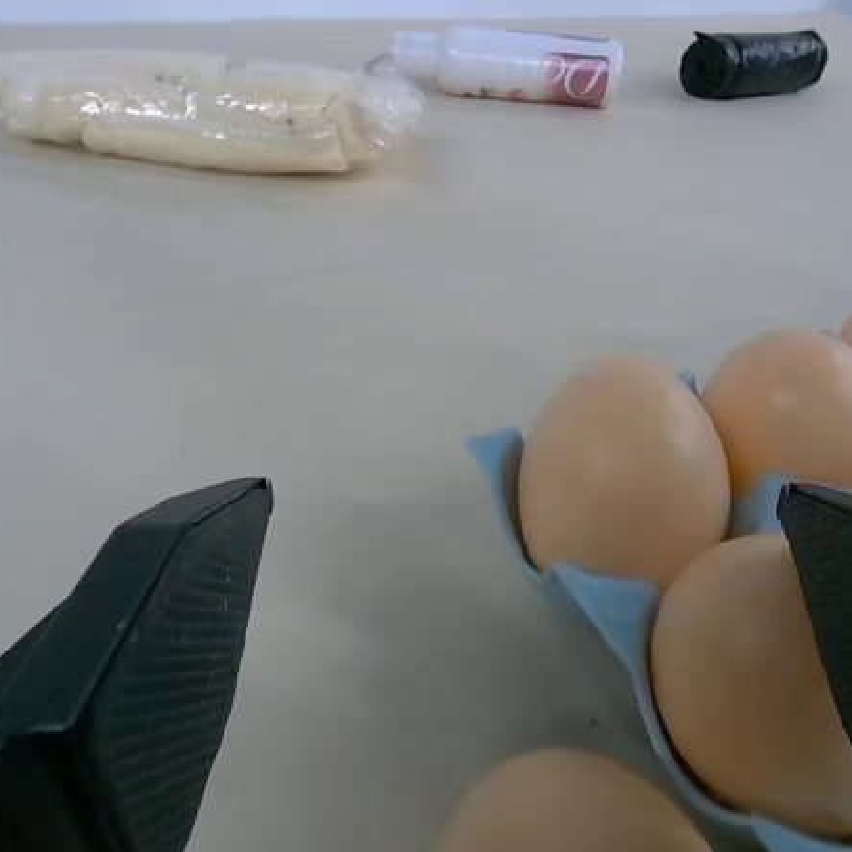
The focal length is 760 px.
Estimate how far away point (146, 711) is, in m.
0.064
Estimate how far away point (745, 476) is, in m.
0.143
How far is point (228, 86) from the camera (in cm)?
32.2
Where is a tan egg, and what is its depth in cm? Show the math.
Position in the image: (736, 669)
Endpoints: (698, 558), (795, 825)
Span in pixels = √((795 - 698)² + (825 - 558)²) = 284 px
Real span ≈ 4.0 cm
Distance = focal length · real span / span in pixels = 760 · 4.0 / 284 = 10.7 cm
